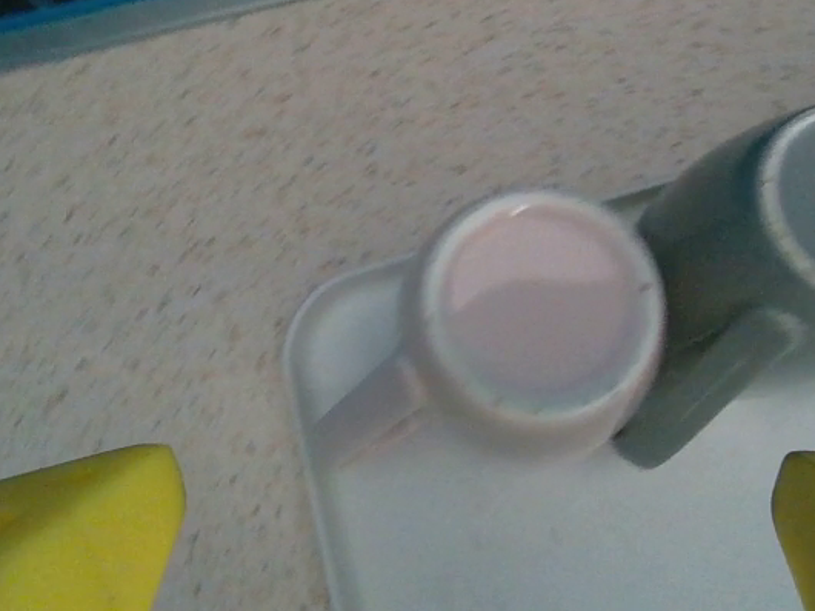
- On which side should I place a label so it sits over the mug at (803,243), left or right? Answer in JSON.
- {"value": "right"}
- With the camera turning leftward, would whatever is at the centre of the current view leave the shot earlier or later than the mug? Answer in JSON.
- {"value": "later"}
